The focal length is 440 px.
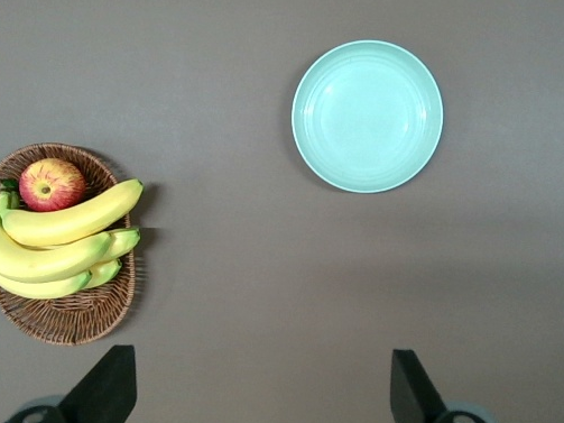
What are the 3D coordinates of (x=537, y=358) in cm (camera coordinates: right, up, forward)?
(37.0, -21.3, 61.7)

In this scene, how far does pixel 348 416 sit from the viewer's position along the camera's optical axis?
637mm

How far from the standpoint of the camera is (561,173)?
1.936 feet

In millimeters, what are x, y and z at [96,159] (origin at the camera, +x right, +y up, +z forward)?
(-243, 68, 575)

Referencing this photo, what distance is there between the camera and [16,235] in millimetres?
539

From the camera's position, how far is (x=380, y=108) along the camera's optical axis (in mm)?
587

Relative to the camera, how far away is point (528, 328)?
0.613 meters

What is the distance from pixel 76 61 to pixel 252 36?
24.4 cm

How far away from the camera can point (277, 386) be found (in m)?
0.636

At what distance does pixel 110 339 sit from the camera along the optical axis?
637 mm

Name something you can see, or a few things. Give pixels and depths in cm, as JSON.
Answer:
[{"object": "brown wicker basket", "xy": [71, 316], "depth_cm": 62.3}, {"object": "pale mint-green plate", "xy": [368, 116], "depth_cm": 58.9}]

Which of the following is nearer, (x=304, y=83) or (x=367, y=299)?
(x=304, y=83)

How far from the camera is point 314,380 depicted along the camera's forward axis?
633 mm

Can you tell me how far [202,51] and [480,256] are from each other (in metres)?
0.479

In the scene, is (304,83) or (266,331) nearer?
(304,83)

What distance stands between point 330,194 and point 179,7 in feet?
1.067

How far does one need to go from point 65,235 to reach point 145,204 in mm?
113
